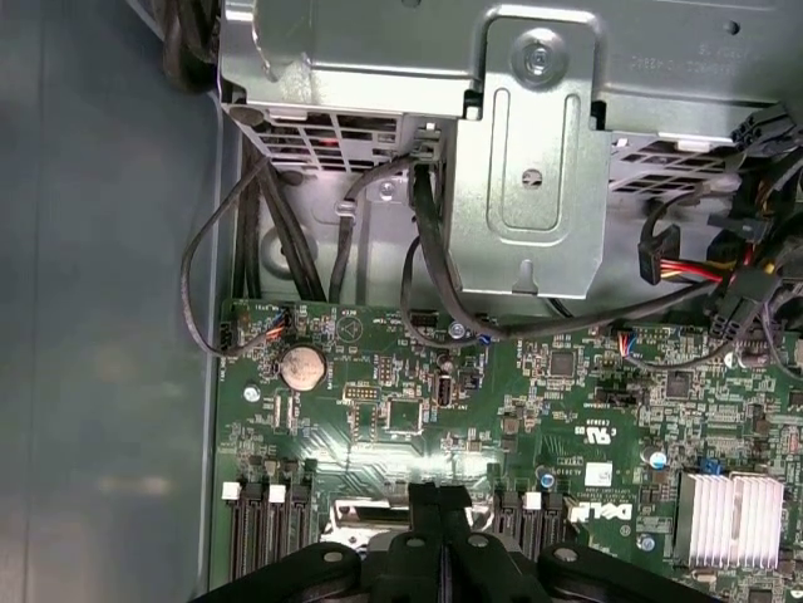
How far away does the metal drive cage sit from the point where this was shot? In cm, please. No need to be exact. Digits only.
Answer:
15
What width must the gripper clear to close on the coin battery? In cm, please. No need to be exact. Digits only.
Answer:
2
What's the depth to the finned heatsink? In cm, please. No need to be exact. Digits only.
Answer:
23
